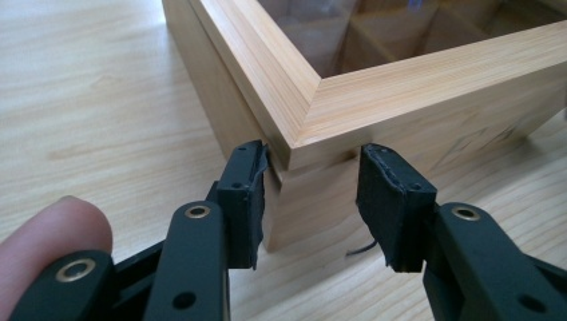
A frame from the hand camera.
(1) Looking at this photo, what's the depth of pixel (x=456, y=211), in centimetres? Round it.
Solution: About 7 cm
(2) For this image, determine the depth of the wooden tea box at (x=375, y=100). [centimetres] Round it.
Solution: About 10 cm
(3) Which has the larger distance to the camera, pixel (x=137, y=213) or pixel (x=237, y=35)?
Solution: Pixel (x=137, y=213)
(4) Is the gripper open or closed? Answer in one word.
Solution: Open
(5) How much distance separates the camera from pixel (x=130, y=31), in centimetres? Round it.
Solution: About 25 cm
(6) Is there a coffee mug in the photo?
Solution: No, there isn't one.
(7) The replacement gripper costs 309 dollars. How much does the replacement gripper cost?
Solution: The replacement gripper costs 309 dollars.
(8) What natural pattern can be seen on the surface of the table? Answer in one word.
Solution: Grain
